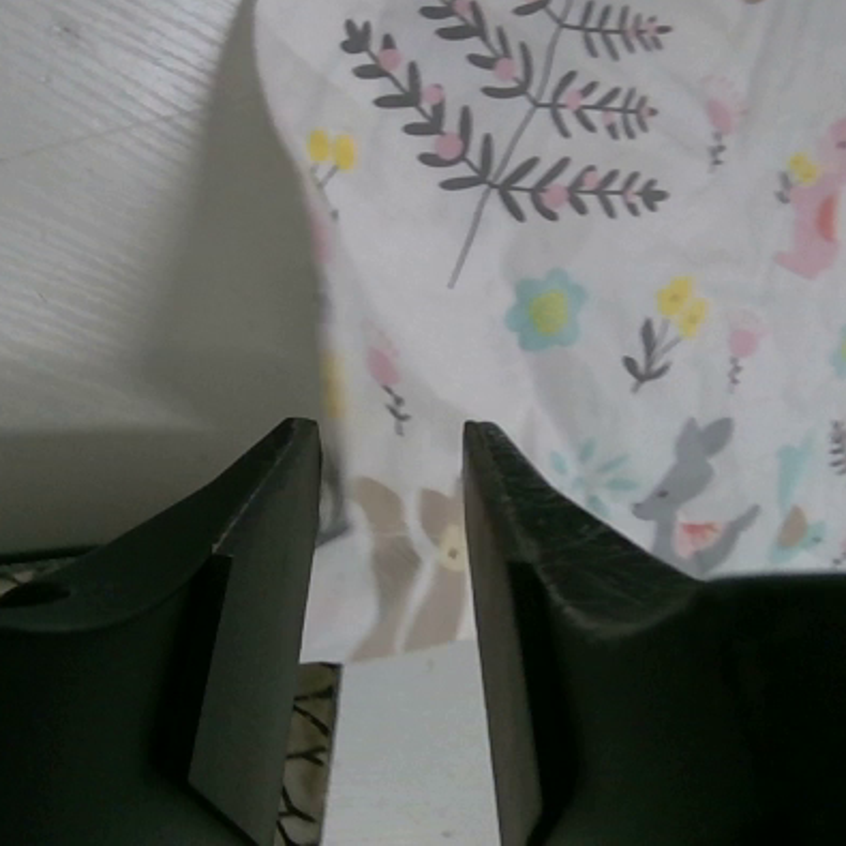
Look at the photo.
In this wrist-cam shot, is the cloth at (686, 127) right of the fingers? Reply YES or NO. YES.
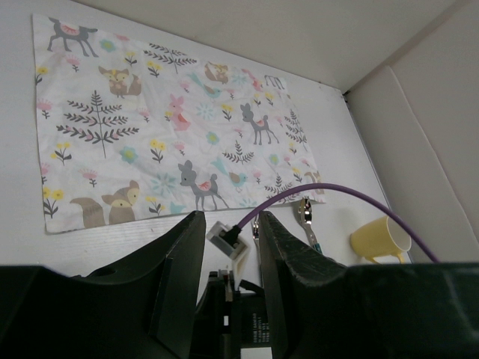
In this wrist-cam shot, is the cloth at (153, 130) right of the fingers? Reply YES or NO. NO.
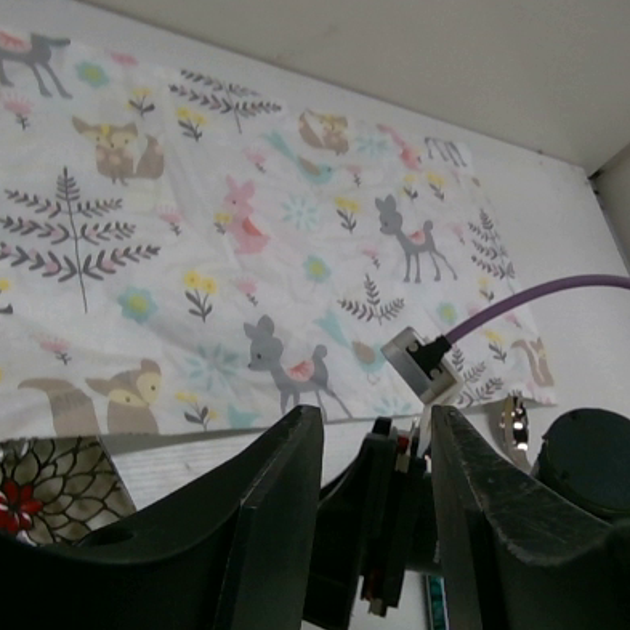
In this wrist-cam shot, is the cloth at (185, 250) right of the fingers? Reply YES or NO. NO.
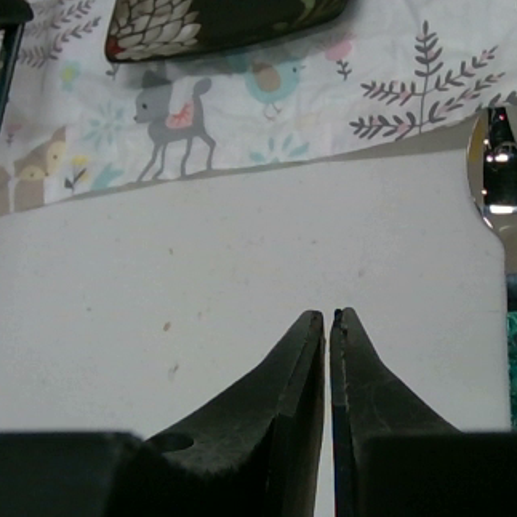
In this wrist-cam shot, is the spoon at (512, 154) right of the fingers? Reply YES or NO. YES.
